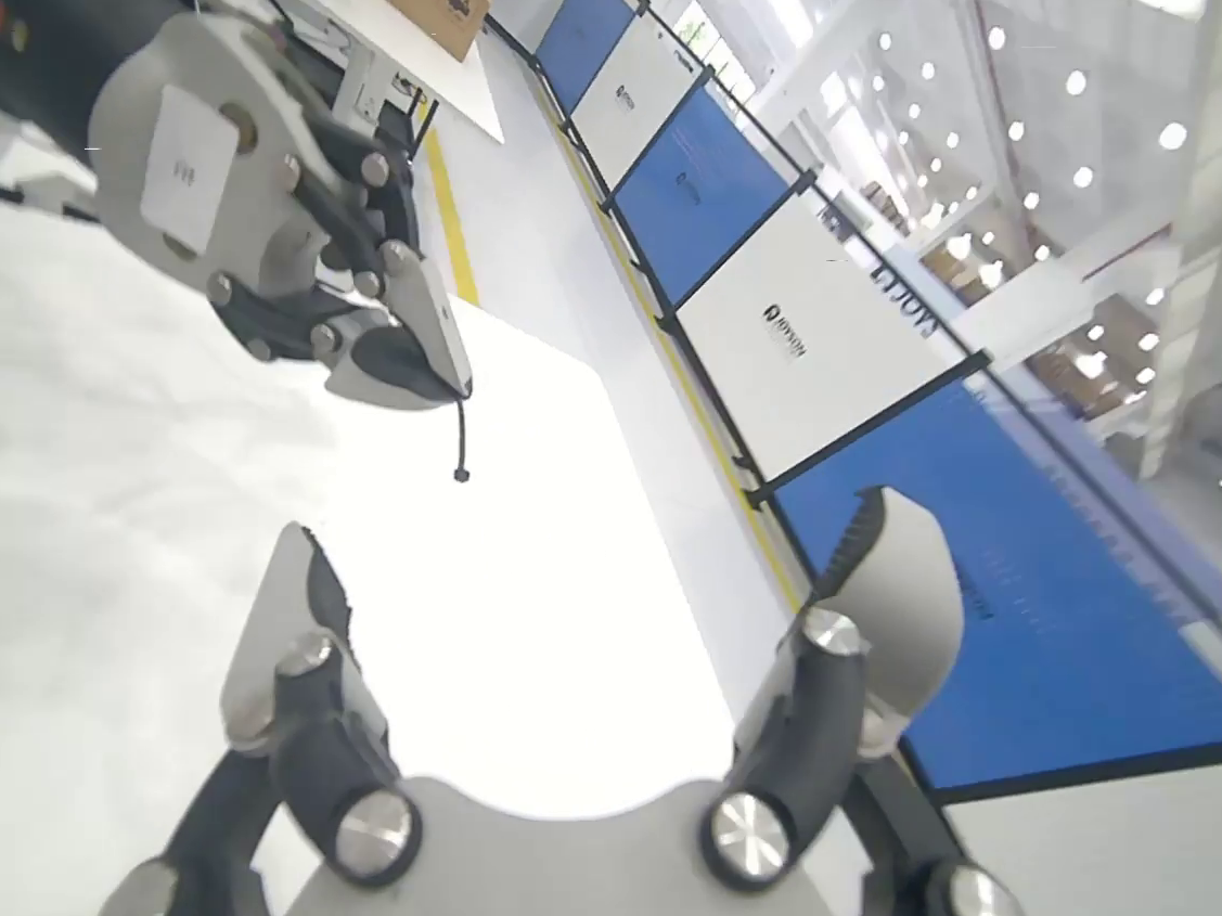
[request] From this photo, how wide is the white label at (192, 143) (inches)? Leave out the unit.
[reply] 1.2
[request] What's the range from the camera to the white label at (192, 143) (inches)? Leave out the unit.
[reply] 7.2
[request] Check the length of the white label at (192, 143). In inches, please. Leave out the unit.
[reply] 2.0
